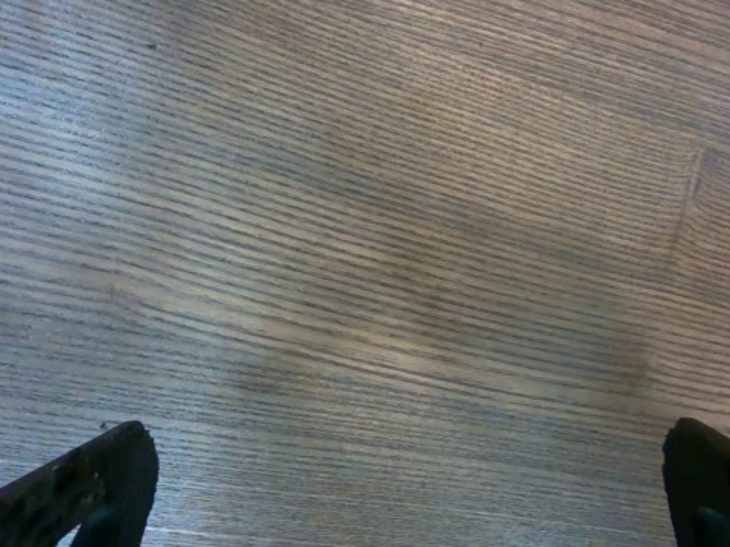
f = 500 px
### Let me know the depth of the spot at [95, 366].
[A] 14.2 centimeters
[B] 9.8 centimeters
A

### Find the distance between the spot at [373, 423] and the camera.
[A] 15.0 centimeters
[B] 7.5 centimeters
A

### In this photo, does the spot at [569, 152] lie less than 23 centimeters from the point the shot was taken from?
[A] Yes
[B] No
A

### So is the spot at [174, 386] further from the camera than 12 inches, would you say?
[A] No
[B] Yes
A

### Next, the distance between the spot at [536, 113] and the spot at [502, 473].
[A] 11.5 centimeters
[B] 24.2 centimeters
A

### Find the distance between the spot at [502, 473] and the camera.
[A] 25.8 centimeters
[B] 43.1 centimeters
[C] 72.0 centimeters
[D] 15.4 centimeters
D

